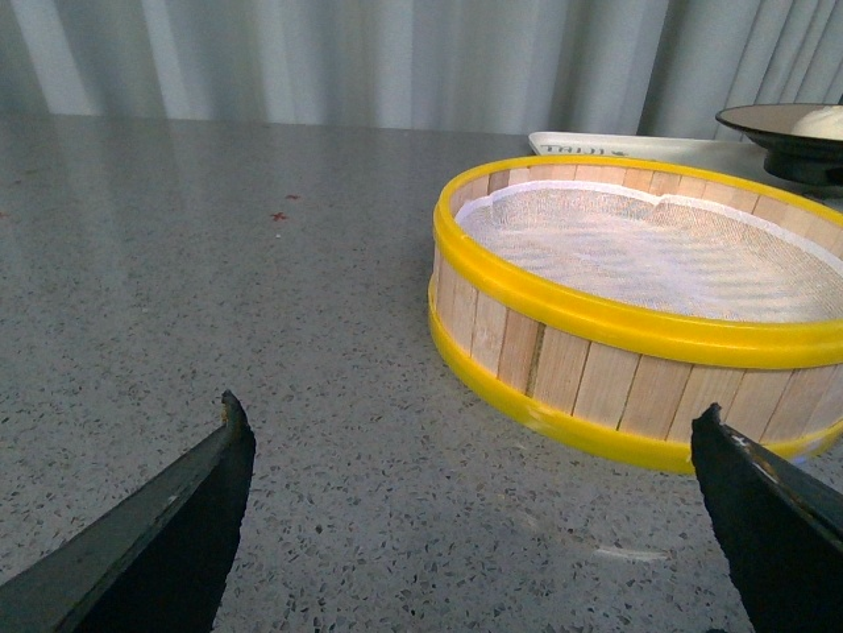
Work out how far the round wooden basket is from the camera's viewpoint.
7.7 in

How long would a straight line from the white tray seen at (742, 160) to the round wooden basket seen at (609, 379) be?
23.2 in

